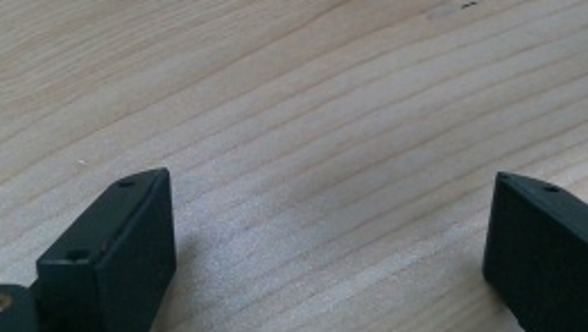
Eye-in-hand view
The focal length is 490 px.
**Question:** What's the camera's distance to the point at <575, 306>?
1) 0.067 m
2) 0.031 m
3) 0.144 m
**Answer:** 1

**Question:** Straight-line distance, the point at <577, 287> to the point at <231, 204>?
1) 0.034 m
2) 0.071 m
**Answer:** 2

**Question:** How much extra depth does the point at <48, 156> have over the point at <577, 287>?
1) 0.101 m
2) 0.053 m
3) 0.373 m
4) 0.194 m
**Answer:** 2

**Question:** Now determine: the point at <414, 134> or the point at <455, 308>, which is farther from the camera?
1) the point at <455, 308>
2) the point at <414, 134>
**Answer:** 2

